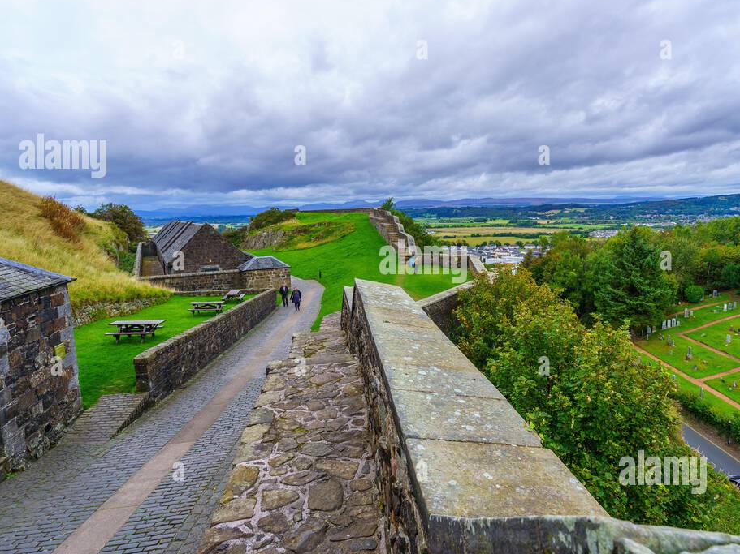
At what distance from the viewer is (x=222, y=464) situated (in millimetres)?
8862

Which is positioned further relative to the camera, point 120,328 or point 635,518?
point 120,328

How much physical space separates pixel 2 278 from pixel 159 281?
20.8 m

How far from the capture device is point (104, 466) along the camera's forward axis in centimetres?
946

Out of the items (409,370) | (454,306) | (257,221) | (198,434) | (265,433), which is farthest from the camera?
(257,221)

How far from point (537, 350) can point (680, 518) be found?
14.2ft

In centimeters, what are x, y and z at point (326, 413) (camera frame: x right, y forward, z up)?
(-62, 666, -206)

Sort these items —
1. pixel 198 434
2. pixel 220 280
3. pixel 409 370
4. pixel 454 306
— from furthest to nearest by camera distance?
pixel 220 280
pixel 454 306
pixel 198 434
pixel 409 370

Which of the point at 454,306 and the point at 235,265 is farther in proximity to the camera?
the point at 235,265

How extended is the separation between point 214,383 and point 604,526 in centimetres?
1476

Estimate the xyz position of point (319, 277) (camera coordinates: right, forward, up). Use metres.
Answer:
(-3.94, 37.74, -0.11)

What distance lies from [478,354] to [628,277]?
36.4 m

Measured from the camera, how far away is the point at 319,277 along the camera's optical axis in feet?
124

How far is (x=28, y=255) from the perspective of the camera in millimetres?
23433

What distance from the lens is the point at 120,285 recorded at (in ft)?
78.8

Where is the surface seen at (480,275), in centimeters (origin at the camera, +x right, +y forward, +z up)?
(468, 1810, 3)

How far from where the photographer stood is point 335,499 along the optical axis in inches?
188

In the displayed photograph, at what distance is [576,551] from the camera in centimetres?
135

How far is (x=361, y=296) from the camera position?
8447 millimetres

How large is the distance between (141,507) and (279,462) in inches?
142

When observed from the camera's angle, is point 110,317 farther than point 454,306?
Yes

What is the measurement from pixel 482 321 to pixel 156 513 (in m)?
9.64

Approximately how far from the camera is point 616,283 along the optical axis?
42692mm
